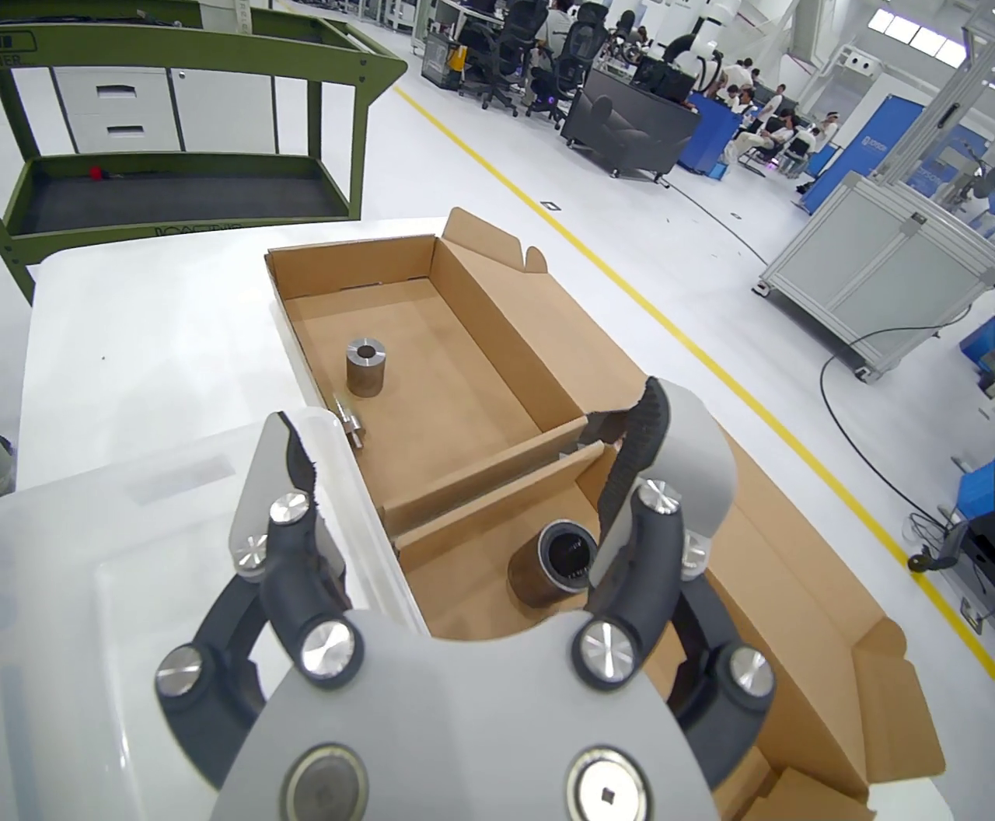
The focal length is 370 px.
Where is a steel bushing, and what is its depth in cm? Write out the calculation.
Position in the image: (366, 365)
Opposite edges: (366, 338), (366, 397)
Span in the image = 397 − 338 = 59 px
Real span ≈ 6.0 cm
Depth = focal length × real span ÷ span in the image = 370 × 6.0 ÷ 59 = 37.6 cm
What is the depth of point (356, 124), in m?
0.742
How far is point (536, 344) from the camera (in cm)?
41.6
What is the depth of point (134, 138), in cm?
134.5
